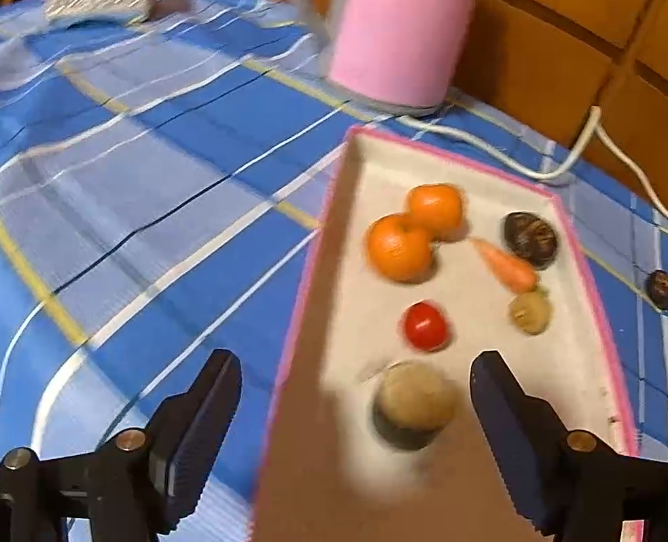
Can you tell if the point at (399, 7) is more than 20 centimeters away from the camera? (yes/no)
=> Yes
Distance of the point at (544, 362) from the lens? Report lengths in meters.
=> The depth is 0.235 meters.
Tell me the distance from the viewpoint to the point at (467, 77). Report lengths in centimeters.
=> I'd estimate 51.0 centimeters.
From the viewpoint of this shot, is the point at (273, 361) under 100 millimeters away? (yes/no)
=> No
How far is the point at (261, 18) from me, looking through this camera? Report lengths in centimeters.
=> That's 54.7 centimeters.
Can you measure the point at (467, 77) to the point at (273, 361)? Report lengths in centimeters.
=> Looks like 48.6 centimeters.
